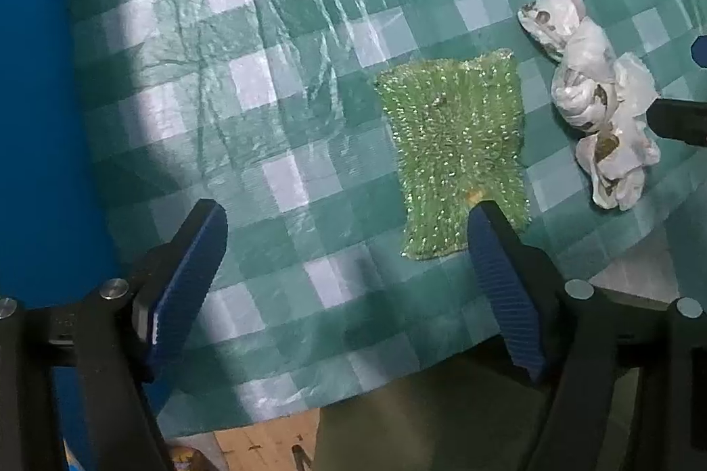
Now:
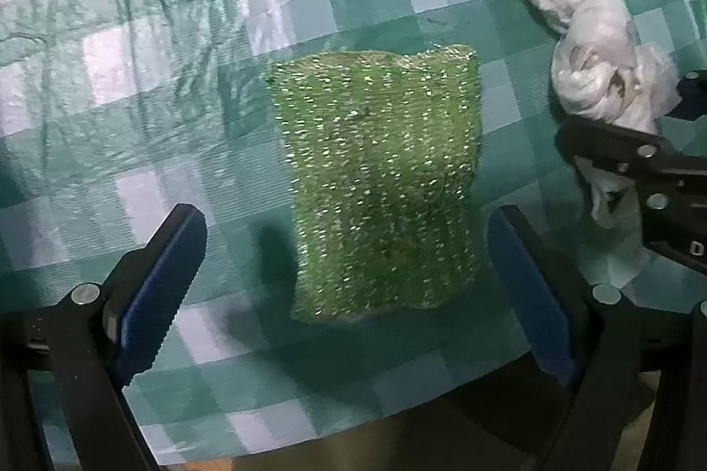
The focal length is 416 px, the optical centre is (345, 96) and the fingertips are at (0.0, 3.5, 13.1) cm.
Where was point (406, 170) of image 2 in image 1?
[475, 138]
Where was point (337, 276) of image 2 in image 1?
[434, 218]
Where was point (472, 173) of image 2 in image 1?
[521, 137]
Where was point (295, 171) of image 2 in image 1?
[400, 144]
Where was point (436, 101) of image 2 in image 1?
[491, 89]
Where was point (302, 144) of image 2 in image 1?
[404, 125]
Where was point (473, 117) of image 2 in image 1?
[517, 97]
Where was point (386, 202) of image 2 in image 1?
[464, 162]
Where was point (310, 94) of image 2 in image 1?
[406, 91]
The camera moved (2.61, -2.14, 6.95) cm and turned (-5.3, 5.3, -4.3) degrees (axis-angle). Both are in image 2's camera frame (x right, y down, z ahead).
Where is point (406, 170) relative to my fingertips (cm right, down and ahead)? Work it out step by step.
Match in image 1: (475, 138)
Lens distortion: small
Without the rotation = (475, 138) rotated by (5.3, -5.3, 4.3) degrees = (431, 107)
Shift in y = 107 - 170 = -63 px
Pixels from centre = 107 - 96 = 11 px
Depth = (focal length * move down - pixels from centre * move ahead) / shift = (416 * (-2.14) - 11 * 6.95) / (-63) = (-890.24 - 76.45) / (-63) = -966.69 / (-63) = 15.3 cm
Right of the camera = (x - centre x) * depth / focal length = (406 - 345) * 15.3 / 416 = 2.2 cm
Down from the camera = (y - centre y) * depth / focal length = (170 - 96) * 15.3 / 416 = 2.7 cm
Offset = (right, down, depth) - fingertips = (2.2, 2.7, 15.3) - (0.0, 3.5, 13.1) = (2.2, -0.8, 2.2) cm
Between the fingers? no
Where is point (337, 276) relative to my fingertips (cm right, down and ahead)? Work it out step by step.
Match in image 1: (434, 218)
Lens distortion: small
Without the rotation = (434, 218) rotated by (5.3, -5.3, 4.3) degrees = (385, 180)
Shift in y = 180 - 276 = -96 px
Pixels from centre = 180 - 96 = 84 px
Depth = (focal length * move down - pixels from centre * move ahead) / shift = (416 * (-2.14) - 84 * 6.95) / (-96) = (-890.24 - 583.8) / (-96) = -1474.04 / (-96) = 15.4 cm
Right of the camera ≈ -0.3 cm
Down from the camera ≈ 7.1 cm
Offset = (right, down, depth) - fingertips = (-0.3, 7.1, 15.4) - (0.0, 3.5, 13.1) = (-0.3, 3.6, 2.3) cm
Between the fingers? no
